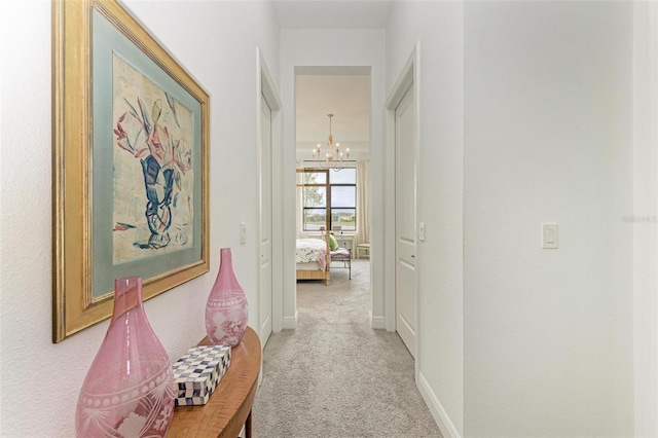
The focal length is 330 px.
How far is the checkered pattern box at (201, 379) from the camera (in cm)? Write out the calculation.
Edge pixels: (201, 345), (201, 405)
True size ~ 16.3 cm
Size in the image = 405 - 345 = 60 px
Depth = focal length * true size / size in the image = 330 * 16.3 / 60 = 89.7 cm
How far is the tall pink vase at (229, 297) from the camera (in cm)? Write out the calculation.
Edge pixels: (226, 247), (226, 345)
True size ~ 35.8 cm
Size in the image = 345 - 247 = 98 px
Depth = focal length * true size / size in the image = 330 * 35.8 / 98 = 120.6 cm
